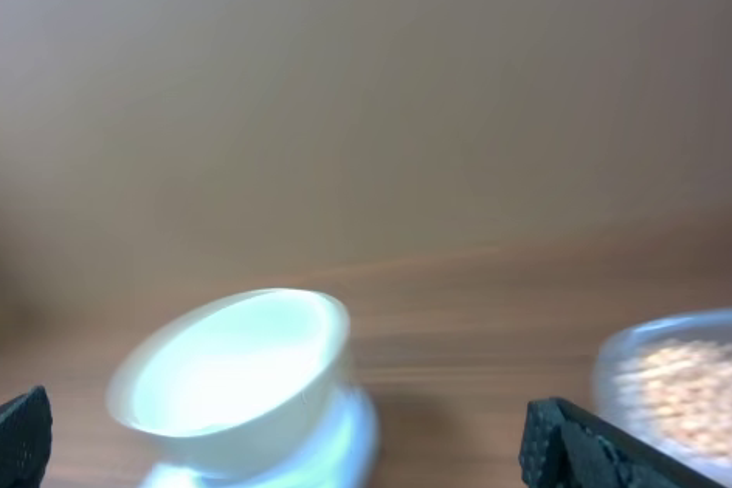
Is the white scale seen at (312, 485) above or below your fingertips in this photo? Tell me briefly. In the photo, the white scale seen at (312, 485) is below the fingertips.
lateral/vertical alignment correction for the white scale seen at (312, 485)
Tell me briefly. Roughly 1.0 cm to the right and 21.2 cm down.
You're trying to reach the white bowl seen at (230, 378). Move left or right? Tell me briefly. The answer is left.
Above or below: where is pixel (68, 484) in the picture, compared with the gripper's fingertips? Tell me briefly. Pixel (68, 484) appears below the gripper's fingertips in the picture.
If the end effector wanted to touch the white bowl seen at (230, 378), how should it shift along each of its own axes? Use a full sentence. The gripper should go 5.9 cm to the left, 22.6 cm down and 27.7 cm forward.
